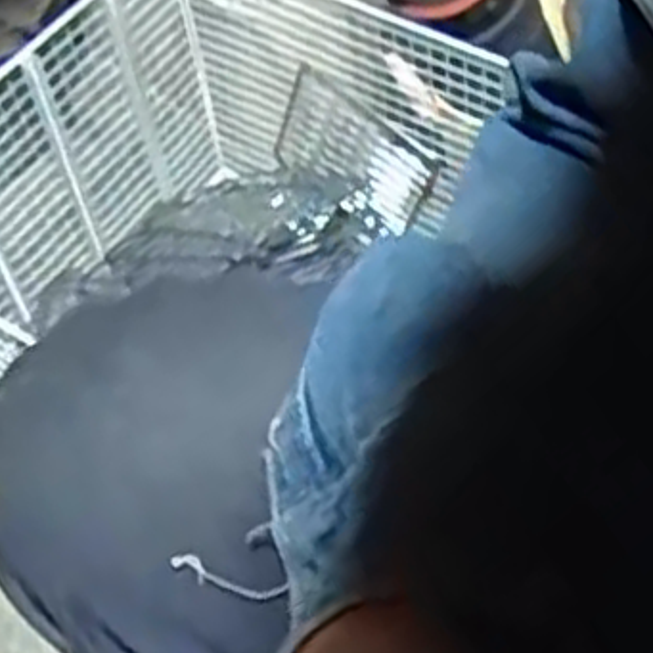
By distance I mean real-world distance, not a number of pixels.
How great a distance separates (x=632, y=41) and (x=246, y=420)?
15.5 cm

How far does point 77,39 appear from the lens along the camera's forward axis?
0.82 m

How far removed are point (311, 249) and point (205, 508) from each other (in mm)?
540

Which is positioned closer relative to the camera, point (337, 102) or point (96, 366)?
point (96, 366)

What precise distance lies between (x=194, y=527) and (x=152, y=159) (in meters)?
0.60

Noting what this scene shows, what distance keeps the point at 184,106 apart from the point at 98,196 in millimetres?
102

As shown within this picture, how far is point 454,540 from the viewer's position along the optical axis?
0.31m

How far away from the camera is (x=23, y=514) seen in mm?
381

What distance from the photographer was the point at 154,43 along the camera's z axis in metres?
0.90

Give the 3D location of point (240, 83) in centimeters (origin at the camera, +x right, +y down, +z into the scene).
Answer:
(-6.3, -17.8, 93.2)

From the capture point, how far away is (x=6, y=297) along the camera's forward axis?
883 mm

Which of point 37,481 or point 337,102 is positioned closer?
point 37,481

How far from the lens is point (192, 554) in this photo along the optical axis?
0.37m

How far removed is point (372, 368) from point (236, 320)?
7.5cm

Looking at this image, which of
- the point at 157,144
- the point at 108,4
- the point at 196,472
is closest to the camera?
the point at 196,472

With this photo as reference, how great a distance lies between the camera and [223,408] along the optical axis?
0.38m

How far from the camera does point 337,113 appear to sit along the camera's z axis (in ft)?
2.93

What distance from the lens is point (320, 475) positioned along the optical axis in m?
0.35

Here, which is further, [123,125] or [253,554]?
[123,125]

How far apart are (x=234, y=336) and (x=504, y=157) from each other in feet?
0.33

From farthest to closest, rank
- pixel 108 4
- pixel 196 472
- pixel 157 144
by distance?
pixel 157 144
pixel 108 4
pixel 196 472

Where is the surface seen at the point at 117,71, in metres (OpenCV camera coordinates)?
(-0.142, -0.173, 0.872)

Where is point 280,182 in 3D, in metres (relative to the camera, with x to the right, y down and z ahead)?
(-0.035, -0.109, 0.972)
